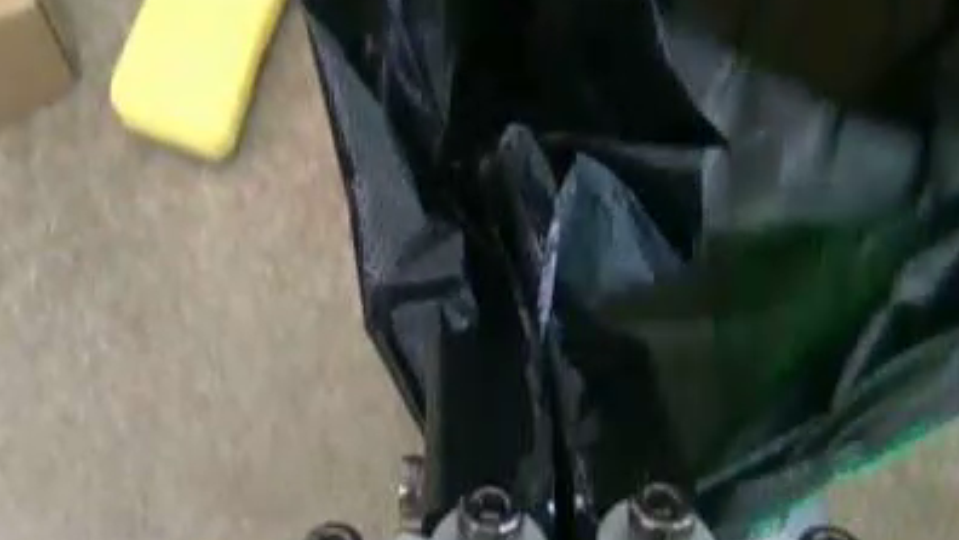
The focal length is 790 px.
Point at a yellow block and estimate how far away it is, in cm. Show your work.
Position in the image: (187, 64)
Edges: (141, 6), (265, 49)
Apparent size = √((265 − 141)² + (49 − 6)²) = 131 px
Real size ≈ 7.7 cm
Depth = focal length × real size / apparent size = 790 × 7.7 / 131 = 46.4 cm
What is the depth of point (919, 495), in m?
0.450
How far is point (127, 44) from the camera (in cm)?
47.8
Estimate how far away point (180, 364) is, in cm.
45.6
